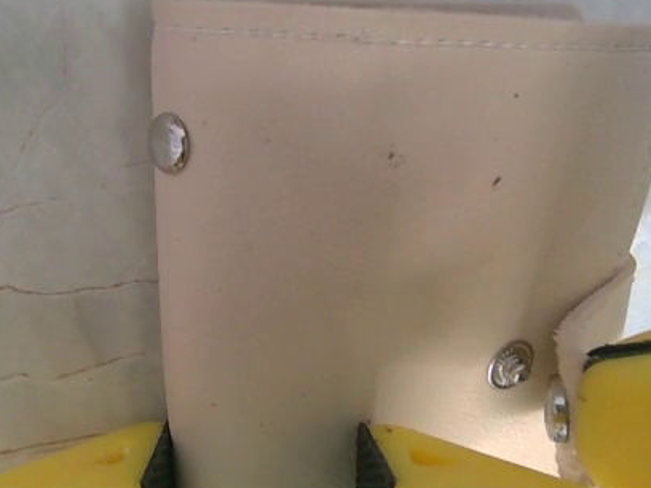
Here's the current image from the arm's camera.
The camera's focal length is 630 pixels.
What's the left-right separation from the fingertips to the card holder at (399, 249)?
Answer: Right: 16 millimeters
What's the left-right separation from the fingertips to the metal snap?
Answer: Left: 11 millimeters
